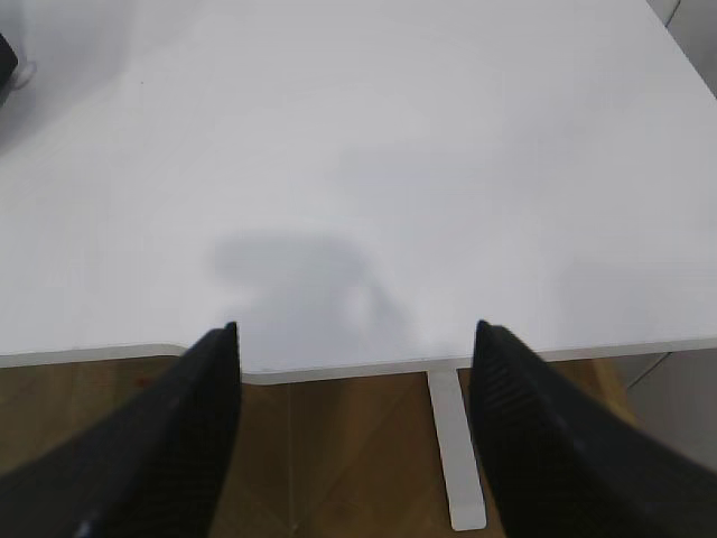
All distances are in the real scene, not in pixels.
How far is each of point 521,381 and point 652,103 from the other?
47.0 centimetres

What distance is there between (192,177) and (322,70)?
15.9 centimetres

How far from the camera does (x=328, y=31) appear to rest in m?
0.518

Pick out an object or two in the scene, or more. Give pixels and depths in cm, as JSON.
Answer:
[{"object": "white table leg", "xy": [458, 450], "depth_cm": 112.9}]

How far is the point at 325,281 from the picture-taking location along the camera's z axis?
0.364m

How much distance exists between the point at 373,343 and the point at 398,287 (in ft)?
0.144

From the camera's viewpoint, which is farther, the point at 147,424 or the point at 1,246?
the point at 1,246

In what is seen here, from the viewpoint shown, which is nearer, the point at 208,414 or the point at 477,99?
the point at 208,414

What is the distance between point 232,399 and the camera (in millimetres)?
112

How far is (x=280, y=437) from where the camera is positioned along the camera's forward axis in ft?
3.758

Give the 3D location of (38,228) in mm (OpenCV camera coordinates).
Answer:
(-221, -14, 379)

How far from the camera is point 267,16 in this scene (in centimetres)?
52.8

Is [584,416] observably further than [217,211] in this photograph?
No

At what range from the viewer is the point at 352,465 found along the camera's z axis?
44.05 inches

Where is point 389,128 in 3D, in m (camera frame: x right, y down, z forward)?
(0.023, -0.098, 0.449)

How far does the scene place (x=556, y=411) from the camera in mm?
83

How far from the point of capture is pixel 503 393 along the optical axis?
10.0 centimetres

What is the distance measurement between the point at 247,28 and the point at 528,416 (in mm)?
505
